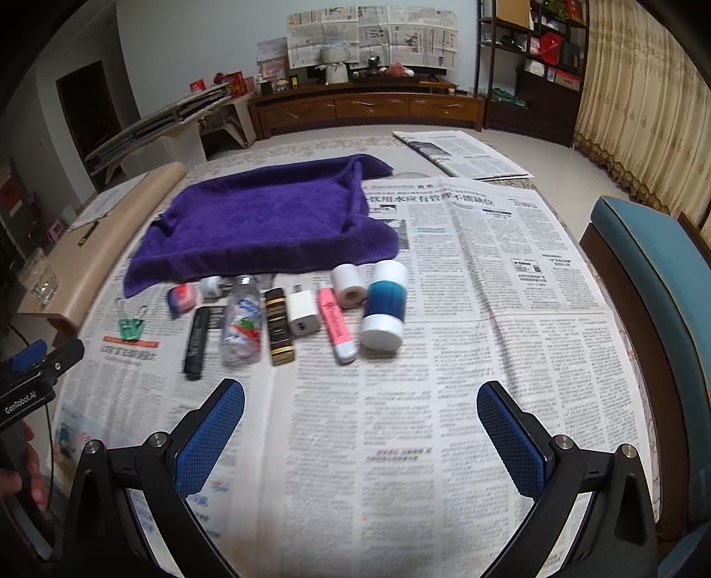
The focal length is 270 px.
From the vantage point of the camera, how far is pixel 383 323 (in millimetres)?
210

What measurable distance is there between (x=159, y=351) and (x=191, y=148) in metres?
1.666

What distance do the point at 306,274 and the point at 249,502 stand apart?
0.231m

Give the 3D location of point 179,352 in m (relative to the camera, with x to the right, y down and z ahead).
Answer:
(-0.192, 0.051, 0.241)

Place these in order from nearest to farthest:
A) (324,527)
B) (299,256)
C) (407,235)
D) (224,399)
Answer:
(224,399) < (324,527) < (299,256) < (407,235)

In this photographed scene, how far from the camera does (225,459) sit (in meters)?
0.178

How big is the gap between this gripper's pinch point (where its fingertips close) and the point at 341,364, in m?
0.101

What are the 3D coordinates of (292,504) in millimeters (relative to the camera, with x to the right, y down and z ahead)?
(-50, 148, 158)

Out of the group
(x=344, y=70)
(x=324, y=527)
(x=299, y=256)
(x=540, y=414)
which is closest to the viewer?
(x=324, y=527)

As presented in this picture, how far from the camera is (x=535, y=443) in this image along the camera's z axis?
0.205ft

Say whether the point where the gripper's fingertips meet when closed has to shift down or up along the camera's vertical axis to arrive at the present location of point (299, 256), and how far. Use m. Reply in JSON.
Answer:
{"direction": "up", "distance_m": 0.086}

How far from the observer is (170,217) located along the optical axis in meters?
0.369

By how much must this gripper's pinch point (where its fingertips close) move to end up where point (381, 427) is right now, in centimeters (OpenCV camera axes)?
(1.4, 5.7, 6.5)

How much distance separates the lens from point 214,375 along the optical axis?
0.740 ft

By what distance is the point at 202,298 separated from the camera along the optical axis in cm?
28.5

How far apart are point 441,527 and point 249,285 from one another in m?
0.269

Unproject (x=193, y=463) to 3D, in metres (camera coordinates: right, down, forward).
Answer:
(-0.051, 0.049, 0.062)

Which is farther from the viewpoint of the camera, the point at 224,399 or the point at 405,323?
the point at 405,323

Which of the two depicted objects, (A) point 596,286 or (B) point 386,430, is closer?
(B) point 386,430

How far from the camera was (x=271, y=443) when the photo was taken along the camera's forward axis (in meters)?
0.189

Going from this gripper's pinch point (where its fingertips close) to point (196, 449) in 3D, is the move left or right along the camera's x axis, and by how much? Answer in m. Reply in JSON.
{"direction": "left", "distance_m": 0.052}

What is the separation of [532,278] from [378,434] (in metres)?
0.237

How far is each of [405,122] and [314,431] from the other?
7.309 feet

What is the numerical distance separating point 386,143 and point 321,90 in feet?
5.434

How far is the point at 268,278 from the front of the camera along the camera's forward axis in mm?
294

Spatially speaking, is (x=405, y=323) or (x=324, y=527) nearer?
(x=324, y=527)

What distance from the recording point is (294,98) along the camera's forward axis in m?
1.636
